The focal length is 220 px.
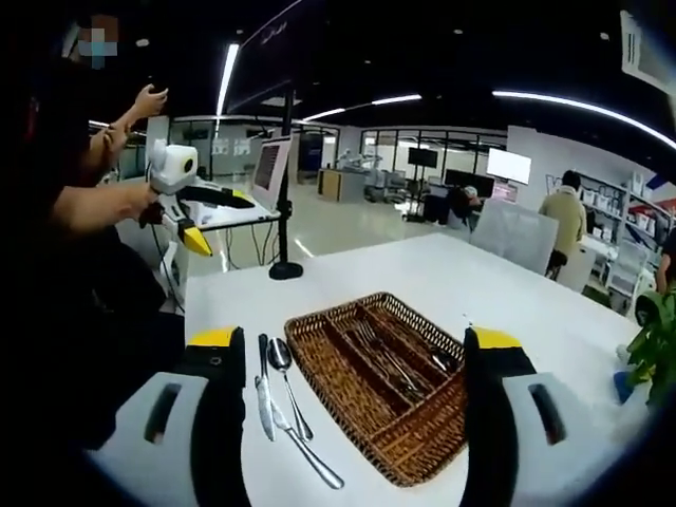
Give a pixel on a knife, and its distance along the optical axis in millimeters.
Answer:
(263, 394), 262 millimeters

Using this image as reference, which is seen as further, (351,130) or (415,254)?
(351,130)

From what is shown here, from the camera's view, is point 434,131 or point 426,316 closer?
point 426,316

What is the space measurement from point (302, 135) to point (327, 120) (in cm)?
97.8

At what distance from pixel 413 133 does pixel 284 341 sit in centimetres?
598.4

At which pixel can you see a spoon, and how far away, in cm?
(283, 368), 31.7 cm

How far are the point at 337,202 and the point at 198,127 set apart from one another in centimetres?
459.7

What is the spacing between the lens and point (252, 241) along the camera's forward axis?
2878 millimetres

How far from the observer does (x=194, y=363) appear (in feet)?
0.206

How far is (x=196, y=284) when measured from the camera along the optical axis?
19.85 inches

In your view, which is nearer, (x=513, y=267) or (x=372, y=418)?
(x=372, y=418)

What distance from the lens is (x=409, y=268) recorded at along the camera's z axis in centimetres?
73.5

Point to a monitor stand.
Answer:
(283, 201)

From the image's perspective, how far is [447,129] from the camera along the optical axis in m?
4.908

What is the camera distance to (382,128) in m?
5.718

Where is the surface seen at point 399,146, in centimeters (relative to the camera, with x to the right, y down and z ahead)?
(133.2, -239.1, 558.9)

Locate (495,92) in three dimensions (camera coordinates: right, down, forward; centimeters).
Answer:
(239.9, -235.3, 252.8)

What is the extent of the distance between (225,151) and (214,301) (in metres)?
6.184

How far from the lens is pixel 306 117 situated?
18.112 ft

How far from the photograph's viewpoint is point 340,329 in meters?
0.430
